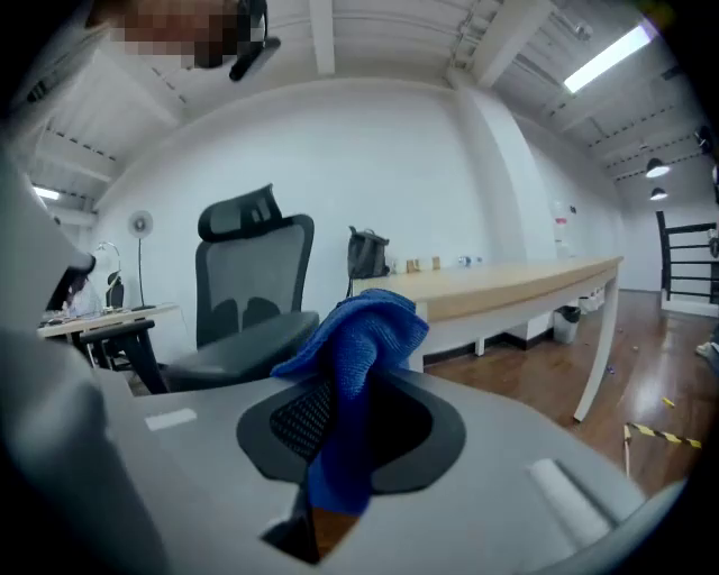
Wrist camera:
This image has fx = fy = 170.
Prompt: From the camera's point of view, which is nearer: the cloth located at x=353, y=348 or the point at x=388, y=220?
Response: That would be the cloth located at x=353, y=348.

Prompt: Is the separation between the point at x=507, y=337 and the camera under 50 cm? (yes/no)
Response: No.

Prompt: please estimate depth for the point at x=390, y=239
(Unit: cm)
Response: 100.7 cm or so.

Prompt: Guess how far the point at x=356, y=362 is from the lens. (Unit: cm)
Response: It's roughly 9.3 cm from the lens.

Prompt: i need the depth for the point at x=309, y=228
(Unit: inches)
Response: Its depth is about 18.0 in.

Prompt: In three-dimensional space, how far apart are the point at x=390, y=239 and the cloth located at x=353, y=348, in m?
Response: Estimated: 0.984 m.

